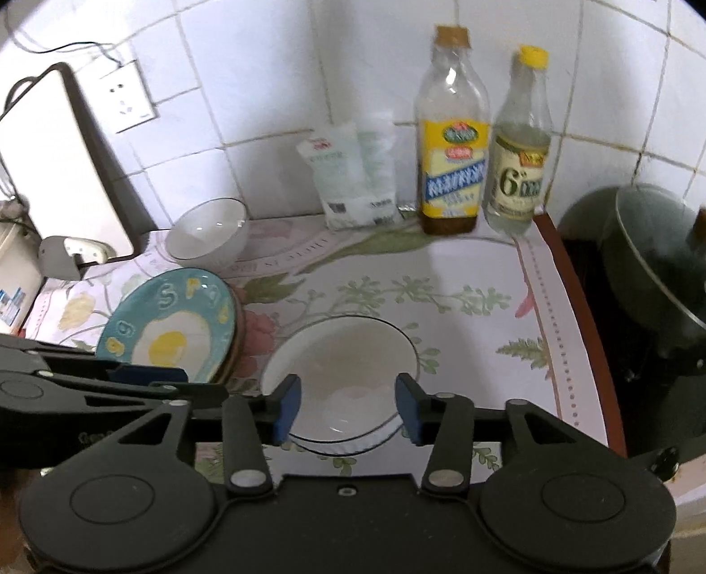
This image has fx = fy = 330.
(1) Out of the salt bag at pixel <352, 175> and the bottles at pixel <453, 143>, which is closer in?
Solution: bottles
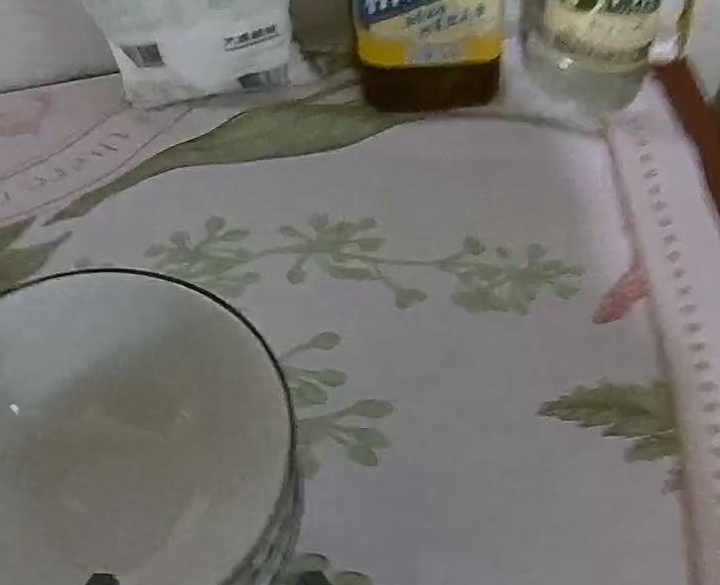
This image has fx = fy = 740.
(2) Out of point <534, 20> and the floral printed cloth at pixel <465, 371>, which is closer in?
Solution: floral printed cloth at pixel <465, 371>
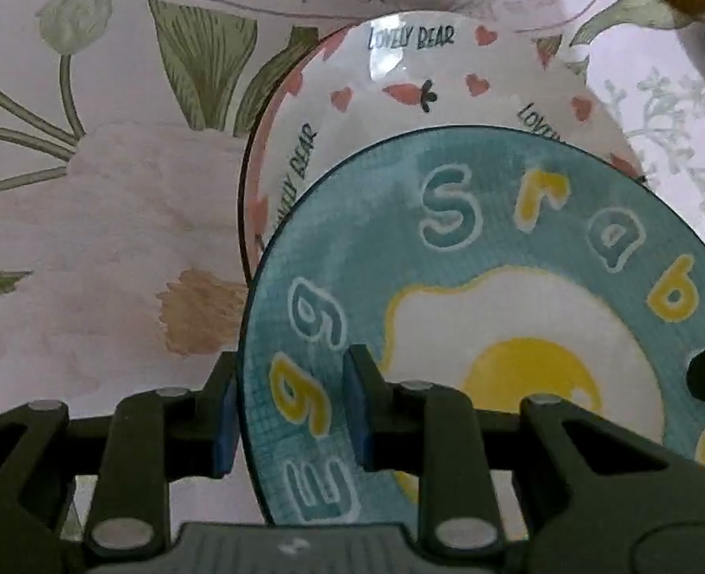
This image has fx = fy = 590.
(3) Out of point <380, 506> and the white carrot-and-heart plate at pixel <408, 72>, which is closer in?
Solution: point <380, 506>
